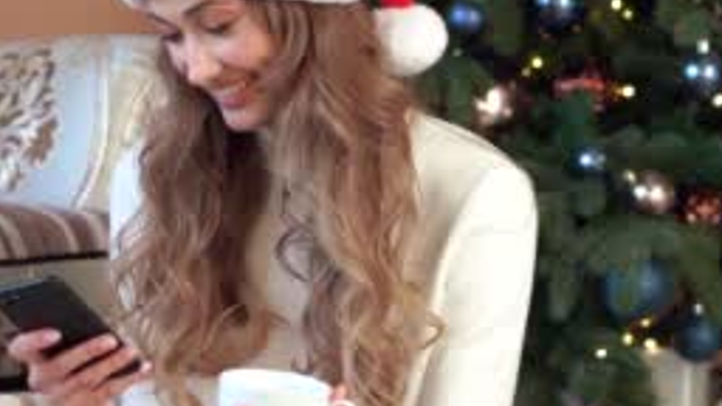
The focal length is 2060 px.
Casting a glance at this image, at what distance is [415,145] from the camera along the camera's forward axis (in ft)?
5.03

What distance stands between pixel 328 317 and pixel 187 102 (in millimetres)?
205

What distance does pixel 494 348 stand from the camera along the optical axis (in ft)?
4.70

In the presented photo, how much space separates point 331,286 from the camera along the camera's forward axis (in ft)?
4.84

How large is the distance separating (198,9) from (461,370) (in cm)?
31

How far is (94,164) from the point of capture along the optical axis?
6.69ft

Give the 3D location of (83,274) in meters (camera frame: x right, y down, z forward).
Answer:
(-0.26, 0.07, 1.95)

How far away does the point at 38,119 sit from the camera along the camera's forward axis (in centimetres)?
211

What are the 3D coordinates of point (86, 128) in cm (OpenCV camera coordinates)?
(-28, -8, 206)

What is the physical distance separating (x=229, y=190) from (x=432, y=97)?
34.5 inches

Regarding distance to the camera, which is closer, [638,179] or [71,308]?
[71,308]

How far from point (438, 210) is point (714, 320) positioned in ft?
2.99

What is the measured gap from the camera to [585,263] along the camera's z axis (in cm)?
231

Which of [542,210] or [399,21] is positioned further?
[542,210]

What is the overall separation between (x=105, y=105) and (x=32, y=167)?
105 millimetres

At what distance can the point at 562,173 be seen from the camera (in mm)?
2392

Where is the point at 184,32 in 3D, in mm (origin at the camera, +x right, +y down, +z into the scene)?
(-125, -121, 1459)

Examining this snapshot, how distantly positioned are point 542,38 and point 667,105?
0.17 meters

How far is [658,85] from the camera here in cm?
251

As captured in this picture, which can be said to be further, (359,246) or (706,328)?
(706,328)

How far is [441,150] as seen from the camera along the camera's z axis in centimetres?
153
